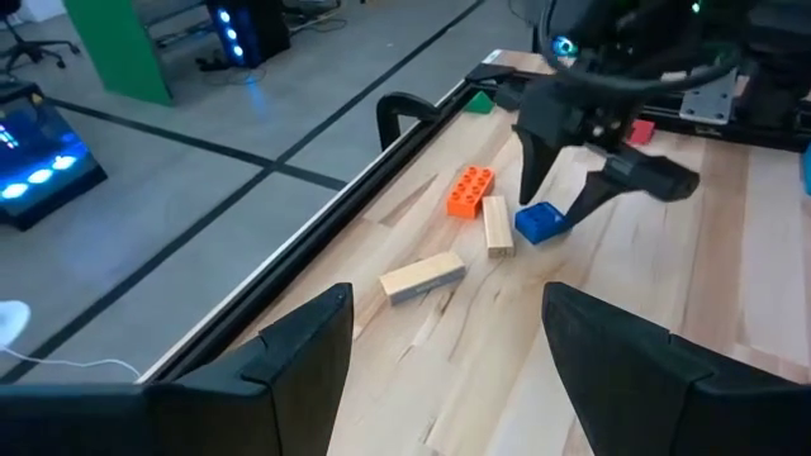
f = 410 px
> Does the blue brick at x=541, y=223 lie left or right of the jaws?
right
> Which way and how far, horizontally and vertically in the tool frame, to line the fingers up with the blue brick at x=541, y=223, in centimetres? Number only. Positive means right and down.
11.6, 7.2
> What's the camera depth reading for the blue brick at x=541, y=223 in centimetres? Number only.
39.4
